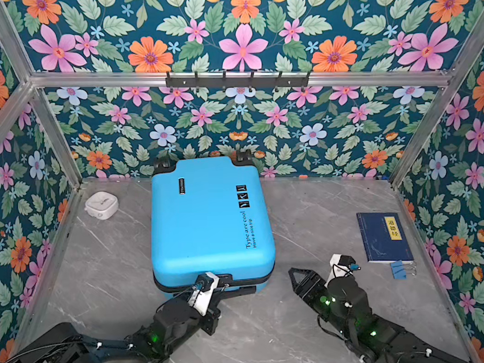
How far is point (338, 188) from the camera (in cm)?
120.4
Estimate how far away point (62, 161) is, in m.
1.155
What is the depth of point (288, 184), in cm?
121.7
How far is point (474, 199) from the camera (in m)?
0.896
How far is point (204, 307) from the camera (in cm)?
74.3
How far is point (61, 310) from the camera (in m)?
0.921
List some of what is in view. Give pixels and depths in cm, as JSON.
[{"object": "dark blue book", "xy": [384, 233], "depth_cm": 106.3}, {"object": "black coat hook rail", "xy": [224, 82], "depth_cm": 93.2}, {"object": "white round device", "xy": [100, 205], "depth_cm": 110.1}]
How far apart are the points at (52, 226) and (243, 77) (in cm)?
77.7
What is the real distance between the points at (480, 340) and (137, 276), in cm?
94.8
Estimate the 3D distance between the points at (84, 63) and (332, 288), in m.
0.853
